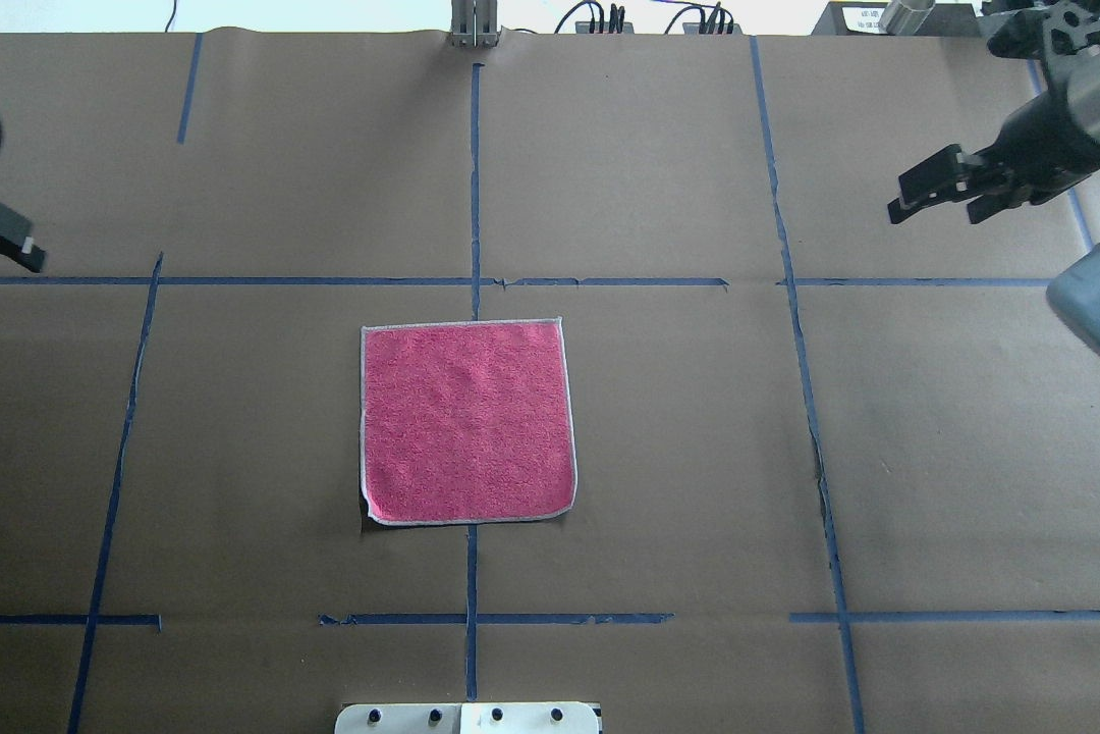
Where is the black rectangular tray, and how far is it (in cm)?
(838, 18), 110.5 cm
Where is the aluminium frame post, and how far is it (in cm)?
(474, 23), 99.2 cm
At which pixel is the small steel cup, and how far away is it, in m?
(899, 17), 1.077 m
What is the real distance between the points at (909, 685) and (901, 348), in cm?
38.1
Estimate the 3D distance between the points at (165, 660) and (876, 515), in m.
0.782
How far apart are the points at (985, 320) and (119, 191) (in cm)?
111.8
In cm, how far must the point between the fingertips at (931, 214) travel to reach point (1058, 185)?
13.2
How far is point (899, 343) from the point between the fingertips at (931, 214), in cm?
22.1
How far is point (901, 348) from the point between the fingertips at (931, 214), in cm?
22.3
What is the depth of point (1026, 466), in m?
0.821
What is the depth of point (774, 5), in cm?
120.1
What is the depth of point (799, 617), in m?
0.760
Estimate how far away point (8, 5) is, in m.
1.196
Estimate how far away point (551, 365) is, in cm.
85.4
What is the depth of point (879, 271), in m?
0.902
